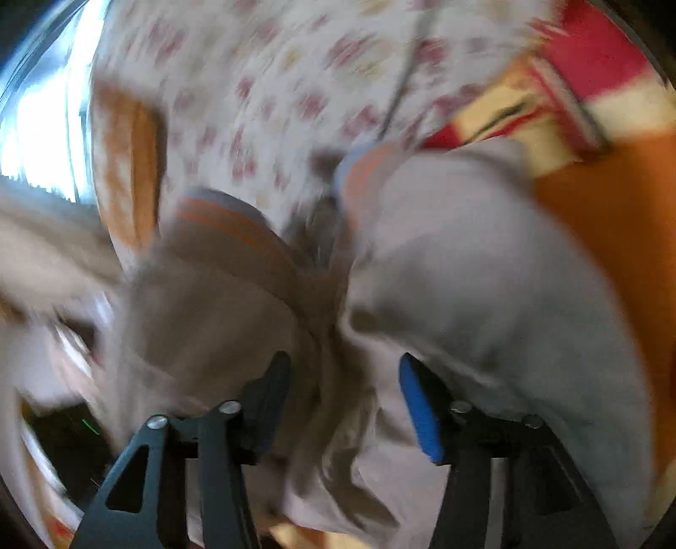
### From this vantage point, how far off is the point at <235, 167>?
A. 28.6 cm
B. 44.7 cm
A. 28.6 cm

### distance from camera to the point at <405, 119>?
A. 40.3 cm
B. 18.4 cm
B. 18.4 cm

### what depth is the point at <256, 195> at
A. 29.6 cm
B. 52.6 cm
A. 29.6 cm

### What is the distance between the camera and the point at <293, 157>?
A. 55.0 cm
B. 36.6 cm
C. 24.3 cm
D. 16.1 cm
C. 24.3 cm

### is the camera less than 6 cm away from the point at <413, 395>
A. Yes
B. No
B. No

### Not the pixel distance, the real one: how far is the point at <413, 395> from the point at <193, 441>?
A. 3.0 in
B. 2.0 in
A. 3.0 in

